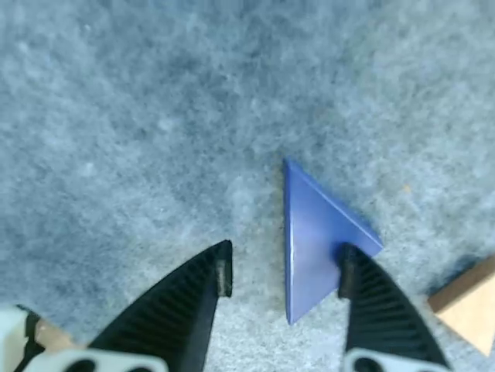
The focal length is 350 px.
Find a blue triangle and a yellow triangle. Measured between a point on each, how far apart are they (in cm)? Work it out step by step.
Blue triangle: at (320, 224), depth: about 11.0 cm
Yellow triangle: at (469, 315), depth: about 12.0 cm
Offset in the image plane: about 6.2 cm
Depth offset = 12.0 - 11.0 = 1.0 cm
Distance = sqrt(offset in the image plane^2 + depth offset^2) = sqrt(6.2^2 + 1.0^2) = 6.3 cm
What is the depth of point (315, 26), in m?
0.090
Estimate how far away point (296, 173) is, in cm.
10.3
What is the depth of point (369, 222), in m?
0.114
